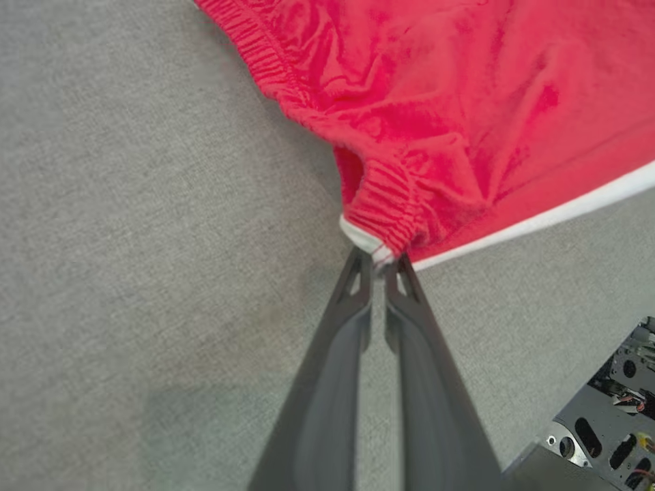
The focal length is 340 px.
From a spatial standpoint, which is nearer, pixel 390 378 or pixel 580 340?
pixel 390 378

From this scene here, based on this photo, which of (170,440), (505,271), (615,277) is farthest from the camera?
(615,277)

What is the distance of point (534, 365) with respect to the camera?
199 mm

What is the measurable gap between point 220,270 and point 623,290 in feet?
0.90

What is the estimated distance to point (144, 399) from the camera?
0.16 metres

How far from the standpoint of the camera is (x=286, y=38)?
0.17 m

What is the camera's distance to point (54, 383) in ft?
0.50

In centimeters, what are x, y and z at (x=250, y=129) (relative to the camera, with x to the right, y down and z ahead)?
(-4.0, -6.2, 17.9)

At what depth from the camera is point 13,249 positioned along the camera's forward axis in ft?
0.52

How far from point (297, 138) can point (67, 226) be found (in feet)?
0.38

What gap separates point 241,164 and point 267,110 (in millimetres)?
33

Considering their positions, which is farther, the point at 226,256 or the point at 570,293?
the point at 570,293

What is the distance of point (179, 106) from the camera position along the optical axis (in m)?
0.18

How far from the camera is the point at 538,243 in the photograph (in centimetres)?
20.1

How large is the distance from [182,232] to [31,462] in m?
0.12

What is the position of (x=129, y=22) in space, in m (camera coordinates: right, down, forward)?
(-0.106, -0.120, 0.181)

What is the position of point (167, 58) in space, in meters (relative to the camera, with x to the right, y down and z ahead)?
(-0.084, -0.099, 0.180)

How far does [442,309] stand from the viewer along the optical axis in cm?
18.5

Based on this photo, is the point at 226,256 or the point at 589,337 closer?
the point at 226,256

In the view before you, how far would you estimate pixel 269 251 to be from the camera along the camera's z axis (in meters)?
0.17

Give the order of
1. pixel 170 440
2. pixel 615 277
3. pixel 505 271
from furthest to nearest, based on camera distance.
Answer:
pixel 615 277 → pixel 505 271 → pixel 170 440

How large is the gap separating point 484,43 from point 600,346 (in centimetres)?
21.8

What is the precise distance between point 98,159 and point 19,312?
0.07m
